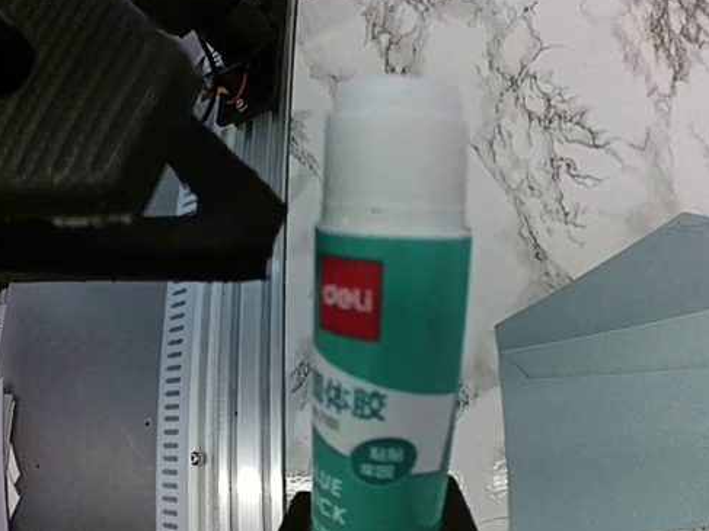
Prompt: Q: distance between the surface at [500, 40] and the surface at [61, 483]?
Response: Somewhere around 567 millimeters.

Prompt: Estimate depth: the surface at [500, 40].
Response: 344 millimeters.

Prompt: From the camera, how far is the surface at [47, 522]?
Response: 409 millimeters.

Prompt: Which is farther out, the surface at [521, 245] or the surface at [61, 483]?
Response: The more distant is the surface at [61, 483].

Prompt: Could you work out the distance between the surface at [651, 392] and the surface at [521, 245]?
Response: Around 113 millimeters.

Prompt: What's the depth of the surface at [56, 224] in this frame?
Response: Estimated at 87 millimeters.

